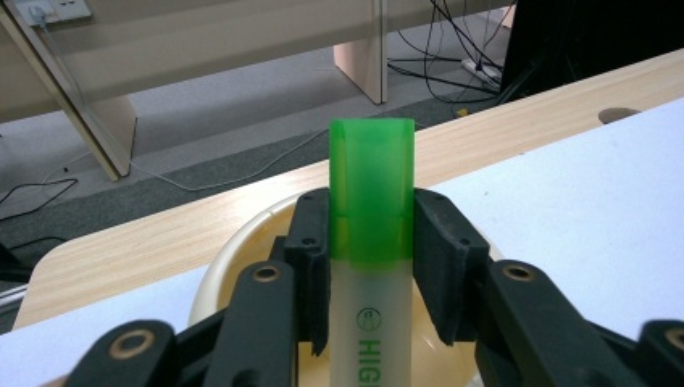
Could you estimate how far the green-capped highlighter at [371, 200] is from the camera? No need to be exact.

92 mm

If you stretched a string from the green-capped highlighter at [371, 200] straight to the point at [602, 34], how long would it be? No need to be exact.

1445 mm

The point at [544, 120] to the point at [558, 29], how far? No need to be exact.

1047 mm

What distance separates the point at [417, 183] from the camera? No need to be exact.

309 mm

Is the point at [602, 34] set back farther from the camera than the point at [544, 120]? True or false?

True

